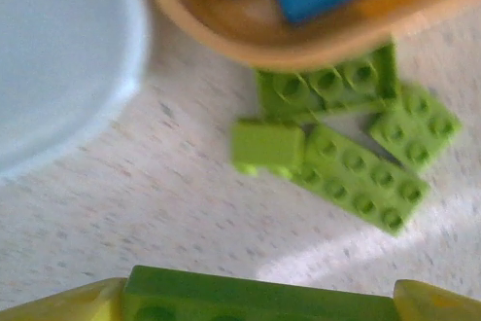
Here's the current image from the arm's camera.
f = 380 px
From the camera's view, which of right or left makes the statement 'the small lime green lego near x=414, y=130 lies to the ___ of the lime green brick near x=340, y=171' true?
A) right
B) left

A) right

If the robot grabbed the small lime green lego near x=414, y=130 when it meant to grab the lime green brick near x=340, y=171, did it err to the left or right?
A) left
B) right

B) right

